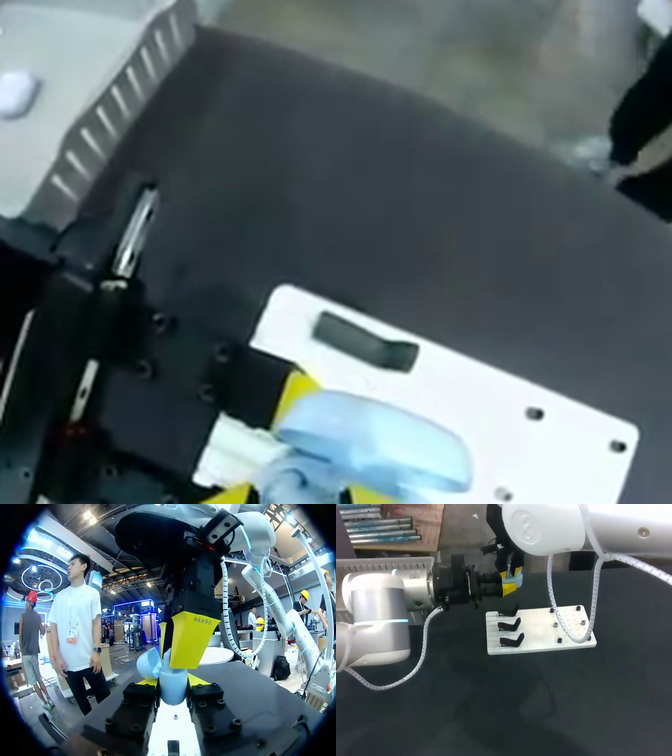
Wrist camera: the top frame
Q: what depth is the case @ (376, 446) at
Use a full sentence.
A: In this image, the depth of the case @ (376, 446) is roughly 10.0 cm.
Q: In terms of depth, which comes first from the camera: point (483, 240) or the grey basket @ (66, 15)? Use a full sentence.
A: Comparing point (483, 240) and the grey basket @ (66, 15), the smaller distance from the camera belongs to point (483, 240).
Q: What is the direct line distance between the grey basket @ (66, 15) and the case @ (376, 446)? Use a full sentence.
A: Measured in 3D, the distance from the grey basket @ (66, 15) to the case @ (376, 446) is 52.4 cm.
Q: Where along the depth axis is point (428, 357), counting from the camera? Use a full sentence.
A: The distance between the lens and point (428, 357) is 30.5 cm.
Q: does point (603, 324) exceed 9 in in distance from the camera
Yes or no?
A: Yes
